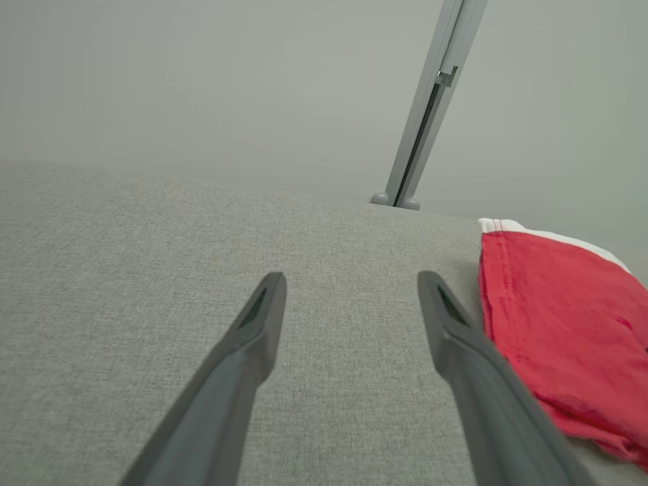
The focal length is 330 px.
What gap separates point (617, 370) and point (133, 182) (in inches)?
15.87

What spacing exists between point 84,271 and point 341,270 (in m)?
0.162

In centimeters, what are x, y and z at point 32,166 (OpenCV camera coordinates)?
(-27.3, -7.2, 33.6)

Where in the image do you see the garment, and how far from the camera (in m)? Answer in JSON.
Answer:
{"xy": [555, 325], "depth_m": 0.186}

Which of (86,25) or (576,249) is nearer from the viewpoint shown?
(576,249)

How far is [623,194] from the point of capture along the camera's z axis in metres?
0.712

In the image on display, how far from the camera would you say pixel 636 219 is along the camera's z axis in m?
0.749

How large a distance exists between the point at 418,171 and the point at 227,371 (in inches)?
26.92

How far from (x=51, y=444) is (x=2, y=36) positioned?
2.278ft

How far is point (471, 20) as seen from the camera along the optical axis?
0.537m

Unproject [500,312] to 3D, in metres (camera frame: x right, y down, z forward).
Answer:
(0.111, 0.043, 0.198)

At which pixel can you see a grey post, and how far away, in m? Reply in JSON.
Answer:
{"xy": [423, 129], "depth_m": 0.653}

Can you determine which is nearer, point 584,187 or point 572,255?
point 572,255

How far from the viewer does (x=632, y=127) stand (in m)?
0.624

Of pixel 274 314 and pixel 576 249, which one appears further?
pixel 576 249

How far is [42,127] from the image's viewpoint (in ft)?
2.066

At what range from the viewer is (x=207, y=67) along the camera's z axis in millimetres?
579

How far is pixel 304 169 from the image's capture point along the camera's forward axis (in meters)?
0.684

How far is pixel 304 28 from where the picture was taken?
546 millimetres
